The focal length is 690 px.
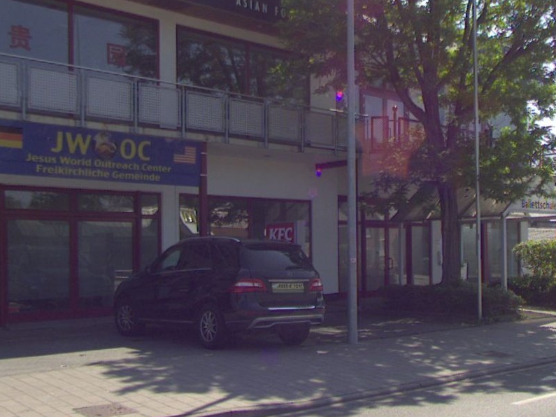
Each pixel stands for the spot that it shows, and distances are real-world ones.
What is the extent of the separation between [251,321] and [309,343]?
6.28 ft

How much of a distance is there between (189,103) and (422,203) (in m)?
7.44

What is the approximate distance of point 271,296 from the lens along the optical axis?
10.7m

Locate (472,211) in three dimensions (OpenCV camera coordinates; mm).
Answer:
(4886, 81, 17378)

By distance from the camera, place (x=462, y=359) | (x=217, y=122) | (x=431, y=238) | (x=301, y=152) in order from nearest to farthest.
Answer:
(x=462, y=359) → (x=217, y=122) → (x=301, y=152) → (x=431, y=238)

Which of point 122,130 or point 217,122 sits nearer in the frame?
point 122,130

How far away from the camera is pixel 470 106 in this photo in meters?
17.0

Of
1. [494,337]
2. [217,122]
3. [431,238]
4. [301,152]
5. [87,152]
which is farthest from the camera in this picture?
[431,238]

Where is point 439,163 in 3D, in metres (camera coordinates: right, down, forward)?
(3.96, -1.05, 16.99)

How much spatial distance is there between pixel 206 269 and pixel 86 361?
2.42 m

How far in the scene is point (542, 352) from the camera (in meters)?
11.3

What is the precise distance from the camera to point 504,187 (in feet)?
55.3

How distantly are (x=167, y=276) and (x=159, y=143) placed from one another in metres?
3.67

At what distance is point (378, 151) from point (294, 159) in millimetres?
2248

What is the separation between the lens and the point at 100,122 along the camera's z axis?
13945mm

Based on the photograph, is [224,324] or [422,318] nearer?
[224,324]

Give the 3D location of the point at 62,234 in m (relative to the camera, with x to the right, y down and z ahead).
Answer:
(-4.64, 0.56, 15.07)

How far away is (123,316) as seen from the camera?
13257mm

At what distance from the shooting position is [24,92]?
1300cm

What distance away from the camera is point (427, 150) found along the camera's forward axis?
1649 cm

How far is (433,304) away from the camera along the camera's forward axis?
16799mm

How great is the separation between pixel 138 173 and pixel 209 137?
194cm

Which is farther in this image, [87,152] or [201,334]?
[87,152]
